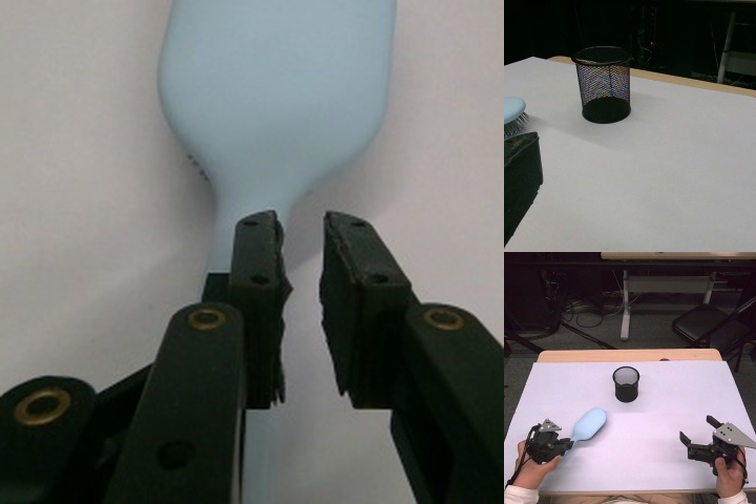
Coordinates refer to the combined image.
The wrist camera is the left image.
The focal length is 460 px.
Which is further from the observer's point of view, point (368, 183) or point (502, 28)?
point (502, 28)

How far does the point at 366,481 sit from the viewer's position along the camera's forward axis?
0.134 metres

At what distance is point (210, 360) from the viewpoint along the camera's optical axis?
0.066 meters

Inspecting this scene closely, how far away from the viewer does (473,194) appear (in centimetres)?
16.8

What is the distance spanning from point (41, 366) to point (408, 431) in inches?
4.35

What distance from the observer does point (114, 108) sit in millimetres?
169

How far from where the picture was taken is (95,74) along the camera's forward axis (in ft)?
0.569

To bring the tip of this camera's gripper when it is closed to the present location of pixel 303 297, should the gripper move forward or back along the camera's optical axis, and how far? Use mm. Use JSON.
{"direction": "forward", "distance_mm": 40}

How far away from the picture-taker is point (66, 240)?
0.152 m

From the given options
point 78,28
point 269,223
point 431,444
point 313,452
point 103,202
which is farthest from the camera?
point 78,28

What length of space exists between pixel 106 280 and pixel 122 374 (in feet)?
0.100

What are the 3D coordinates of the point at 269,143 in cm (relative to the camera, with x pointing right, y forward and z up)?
(0.5, 13.0, 3.1)

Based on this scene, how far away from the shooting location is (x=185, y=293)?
149 mm

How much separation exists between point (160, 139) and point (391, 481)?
13.7 centimetres

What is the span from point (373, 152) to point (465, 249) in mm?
49

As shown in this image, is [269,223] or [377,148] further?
[377,148]

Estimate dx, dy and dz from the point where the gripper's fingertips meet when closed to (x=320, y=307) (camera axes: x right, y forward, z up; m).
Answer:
(0.008, 0.039, -0.016)

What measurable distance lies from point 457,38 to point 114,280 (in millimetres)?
172

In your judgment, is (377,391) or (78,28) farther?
(78,28)

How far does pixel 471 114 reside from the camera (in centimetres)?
17.9

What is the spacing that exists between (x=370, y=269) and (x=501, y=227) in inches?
4.33

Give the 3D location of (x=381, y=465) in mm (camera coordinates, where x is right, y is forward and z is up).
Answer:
(39, 136, -65)

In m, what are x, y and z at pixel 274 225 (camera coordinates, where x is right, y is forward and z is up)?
(0.005, 0.100, 0.006)

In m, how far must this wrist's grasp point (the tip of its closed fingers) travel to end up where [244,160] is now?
0.038

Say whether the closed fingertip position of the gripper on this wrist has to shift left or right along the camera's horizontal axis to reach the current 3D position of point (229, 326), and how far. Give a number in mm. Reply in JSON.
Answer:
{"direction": "left", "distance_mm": 18}

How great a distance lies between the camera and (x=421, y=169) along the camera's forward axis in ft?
0.557

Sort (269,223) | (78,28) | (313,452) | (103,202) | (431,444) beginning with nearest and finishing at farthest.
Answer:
(431,444) < (269,223) < (313,452) < (103,202) < (78,28)
